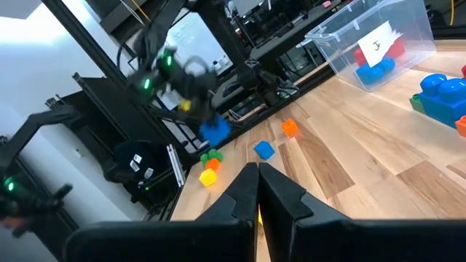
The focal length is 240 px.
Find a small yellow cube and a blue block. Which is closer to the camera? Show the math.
Small yellow cube: pixel (207, 178), depth ≈ 59.7 cm
Blue block: pixel (442, 97), depth ≈ 29.3 cm
Compare the depths: 29.3 < 59.7
Answer: blue block
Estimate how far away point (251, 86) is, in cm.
71.6
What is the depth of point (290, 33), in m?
1.052
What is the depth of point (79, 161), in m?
2.517
